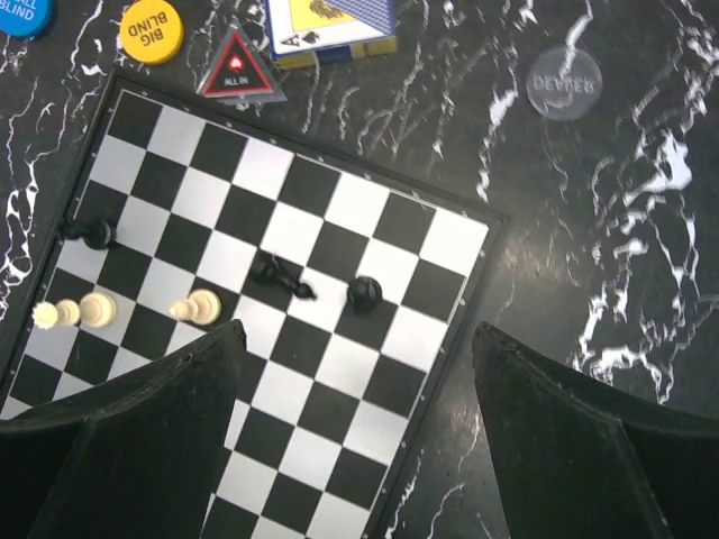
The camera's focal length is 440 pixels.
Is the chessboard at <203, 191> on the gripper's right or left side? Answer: left
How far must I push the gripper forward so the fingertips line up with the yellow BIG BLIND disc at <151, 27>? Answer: 0.284 metres
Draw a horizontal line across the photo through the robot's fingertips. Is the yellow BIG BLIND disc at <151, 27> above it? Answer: yes
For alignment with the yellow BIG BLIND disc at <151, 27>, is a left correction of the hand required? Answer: yes
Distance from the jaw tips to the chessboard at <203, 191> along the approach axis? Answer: 0.170 metres
